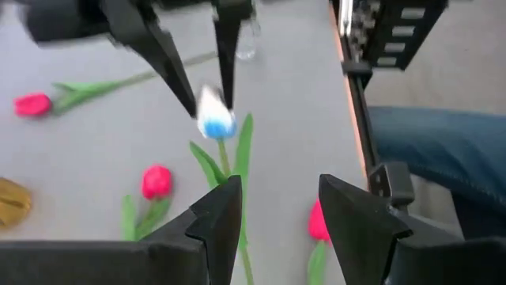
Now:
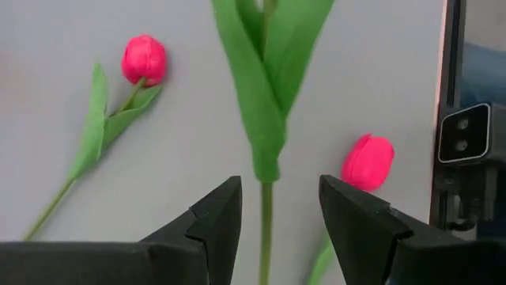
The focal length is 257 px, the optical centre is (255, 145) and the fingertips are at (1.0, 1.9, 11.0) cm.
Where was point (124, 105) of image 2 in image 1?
[146, 216]
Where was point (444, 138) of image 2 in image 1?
[372, 188]
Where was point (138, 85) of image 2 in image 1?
[154, 201]
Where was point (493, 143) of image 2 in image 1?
[393, 187]
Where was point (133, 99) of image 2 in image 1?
[152, 211]
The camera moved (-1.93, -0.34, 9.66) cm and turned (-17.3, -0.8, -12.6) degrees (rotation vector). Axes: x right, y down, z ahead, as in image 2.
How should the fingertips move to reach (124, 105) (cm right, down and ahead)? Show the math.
Same point in image 1: (146, 216)
Lens distortion: small
With the camera's turn undone = (146, 216) rotated by (17.3, 0.8, 12.6) degrees = (148, 113)
Shift in x = 148 − 124 = 24 px
Pixels from centre = 148 − 255 = -107 px
Depth = (focal length × move right − pixels from centre × move ahead) ÷ shift = (257 × (-1.93) − (-107) × 9.66) ÷ 24 = (-496.01 − (-1033.62)) ÷ 24 = 537.61 ÷ 24 = 22.4 cm
Right of the camera = (x − centre x) × depth ÷ focal length = (124 − 255) × 22.4 ÷ 257 = -11.4 cm
Down from the camera = (y − centre y) × depth ÷ focal length = (105 − 145) × 22.4 ÷ 257 = -3.5 cm
Offset = (right, down, depth) − fingertips = (-11.4, -3.5, 22.4) − (1.0, 1.9, 11.0) = (-12.4, -5.4, 11.4) cm
Between the fingers? no
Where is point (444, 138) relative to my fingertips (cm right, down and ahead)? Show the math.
Same point in image 1: (372, 188)
Lens distortion: small
With the camera's turn undone = (372, 188) rotated by (17.3, 0.8, 12.6) degrees = (370, 135)
Shift in x = 370 − 444 = -74 px
Pixels from centre = 370 − 255 = 115 px
Depth = (focal length × move right − pixels from centre × move ahead) ÷ shift = (257 × (-1.93) − 115 × 9.66) ÷ (-74) = (-496.01 − 1110.9) ÷ (-74) = -1606.91 ÷ (-74) = 21.7 cm
Right of the camera ≈ 16.2 cm
Down from the camera ≈ -0.6 cm
Offset = (right, down, depth) − fingertips = (16.2, -0.6, 21.7) − (1.0, 1.9, 11.0) = (15.2, -2.5, 10.7) cm
Between the fingers? no
